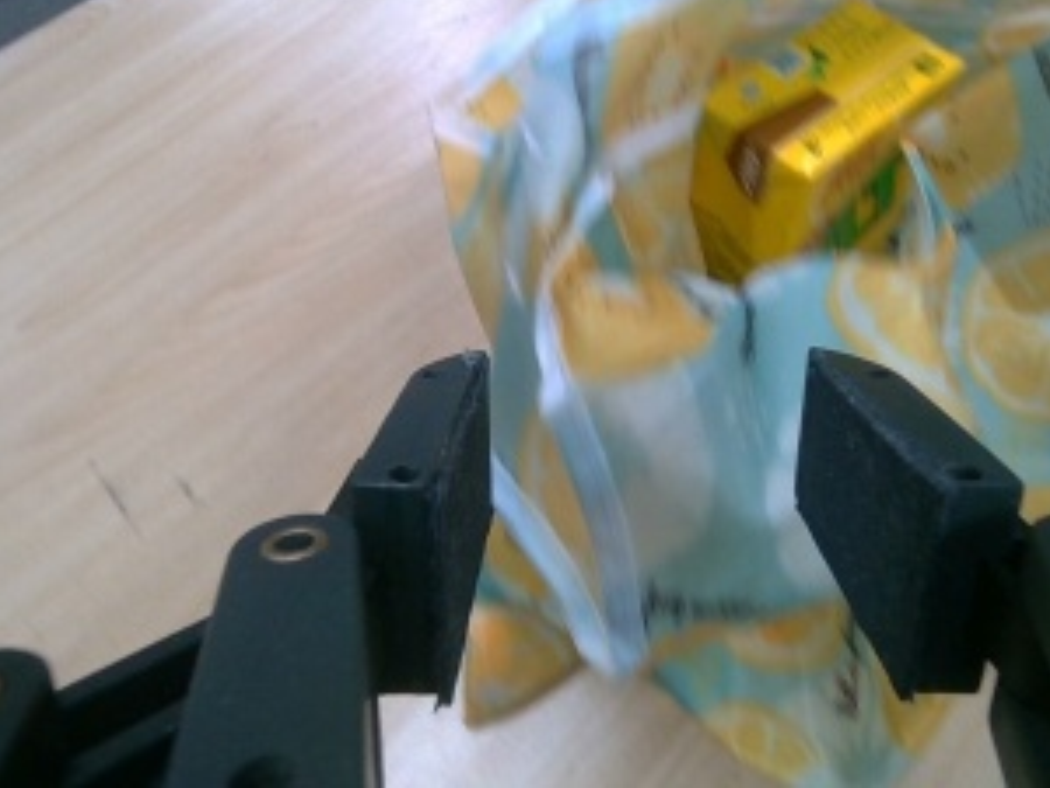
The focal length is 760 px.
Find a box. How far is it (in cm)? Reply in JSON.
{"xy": [799, 183], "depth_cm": 19.0}
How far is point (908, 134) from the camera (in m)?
0.204
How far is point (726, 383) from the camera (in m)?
0.144
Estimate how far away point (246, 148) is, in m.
0.359
